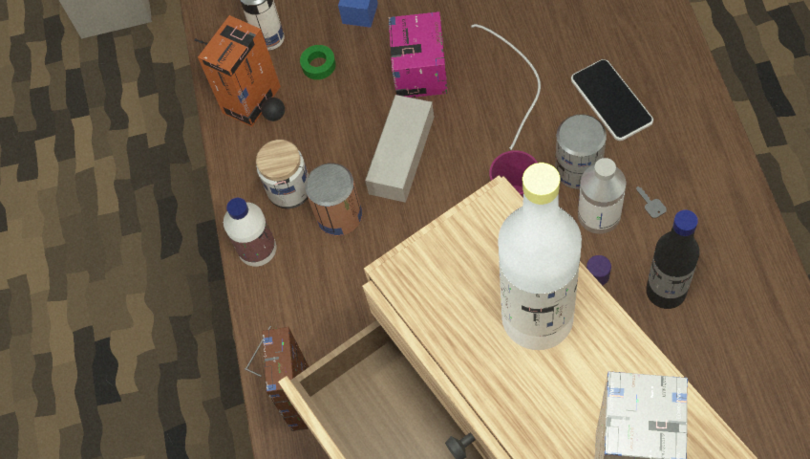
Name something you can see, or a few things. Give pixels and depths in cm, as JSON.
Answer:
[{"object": "ball", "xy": [272, 109], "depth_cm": 184.3}]

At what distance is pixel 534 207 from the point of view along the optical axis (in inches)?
37.15

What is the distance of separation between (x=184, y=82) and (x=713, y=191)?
1713mm

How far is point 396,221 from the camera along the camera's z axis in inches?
69.64

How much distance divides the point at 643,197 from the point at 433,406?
586mm

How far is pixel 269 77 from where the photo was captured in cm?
185.6

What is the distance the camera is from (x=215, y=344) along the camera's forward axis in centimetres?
267.9

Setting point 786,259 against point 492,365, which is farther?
point 786,259

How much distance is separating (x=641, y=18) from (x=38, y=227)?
1693 millimetres

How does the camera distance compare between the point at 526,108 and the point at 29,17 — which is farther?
the point at 29,17

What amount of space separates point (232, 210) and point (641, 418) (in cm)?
85.1

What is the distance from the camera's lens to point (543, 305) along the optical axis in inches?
42.07

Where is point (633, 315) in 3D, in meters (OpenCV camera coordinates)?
(0.339, 0.127, 1.661)

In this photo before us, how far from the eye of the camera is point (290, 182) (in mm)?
1723

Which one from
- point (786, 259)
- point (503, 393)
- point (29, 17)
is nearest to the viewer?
point (503, 393)

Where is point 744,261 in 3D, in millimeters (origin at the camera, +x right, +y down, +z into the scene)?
(510, 48, 1682)

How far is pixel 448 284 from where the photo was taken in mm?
1220

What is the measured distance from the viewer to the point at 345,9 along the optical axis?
191.1cm
